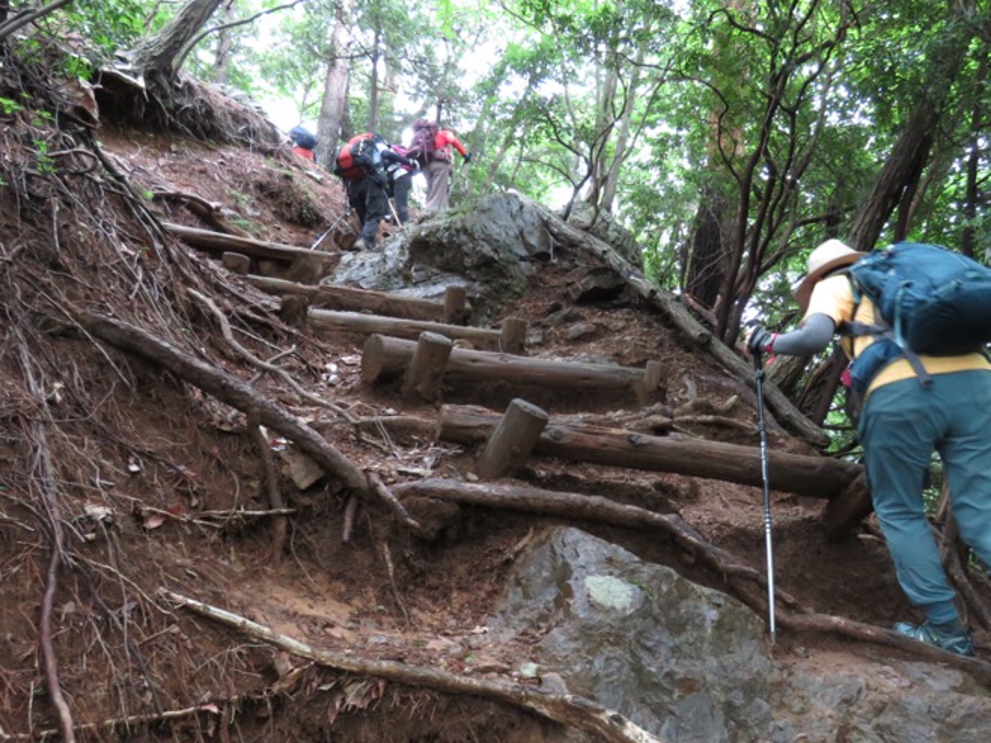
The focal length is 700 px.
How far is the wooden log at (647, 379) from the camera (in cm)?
632.4
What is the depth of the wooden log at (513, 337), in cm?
680.9
